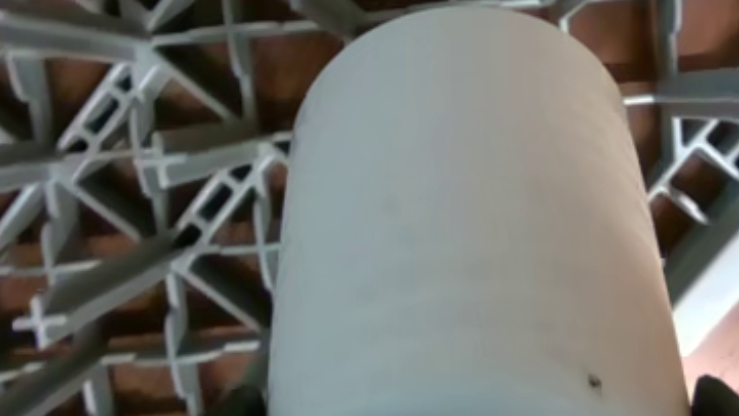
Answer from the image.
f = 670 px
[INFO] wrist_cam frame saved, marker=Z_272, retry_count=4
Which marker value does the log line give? Z_272
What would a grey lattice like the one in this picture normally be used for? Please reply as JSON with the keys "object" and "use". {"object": "grey lattice rack", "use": "holding items in place while letting water drain through"}
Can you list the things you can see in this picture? A pale rounded cup-like object, a grey lattice rack, a reddish-brown surface
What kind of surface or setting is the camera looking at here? It is looking at a grey plastic lattice, like a dish rack, with a reddish-brown surface beneath it.
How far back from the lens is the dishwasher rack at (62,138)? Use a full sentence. The z-distance from the camera to the dishwasher rack at (62,138) is 24.9 centimeters.
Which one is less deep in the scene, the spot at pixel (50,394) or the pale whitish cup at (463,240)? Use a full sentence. Comparing how far the spot at pixel (50,394) and the pale whitish cup at (463,240) are from the camera, the nearer is the pale whitish cup at (463,240).
